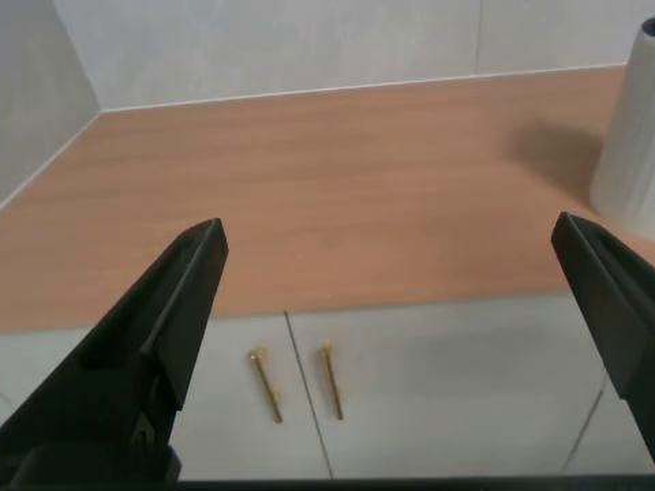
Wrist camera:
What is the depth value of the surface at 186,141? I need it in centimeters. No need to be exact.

I'd estimate 77 cm.

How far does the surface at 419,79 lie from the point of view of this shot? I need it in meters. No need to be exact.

0.88 m or so.

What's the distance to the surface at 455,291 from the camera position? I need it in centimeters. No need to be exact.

Close to 43 cm.

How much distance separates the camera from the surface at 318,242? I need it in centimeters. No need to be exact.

Maybe 51 cm.

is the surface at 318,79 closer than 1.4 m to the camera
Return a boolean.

True

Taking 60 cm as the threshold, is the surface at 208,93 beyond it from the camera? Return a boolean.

True

